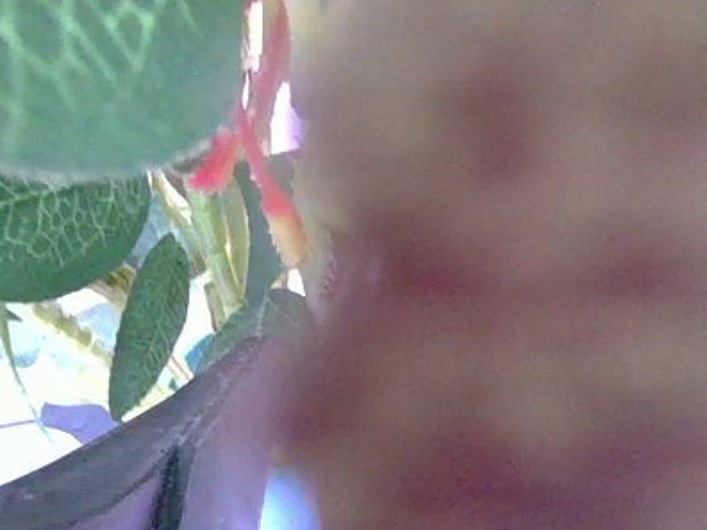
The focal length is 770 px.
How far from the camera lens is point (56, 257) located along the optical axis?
0.12 meters

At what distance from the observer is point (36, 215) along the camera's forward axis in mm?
121

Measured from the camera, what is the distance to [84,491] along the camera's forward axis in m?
0.08

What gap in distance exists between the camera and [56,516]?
68 mm
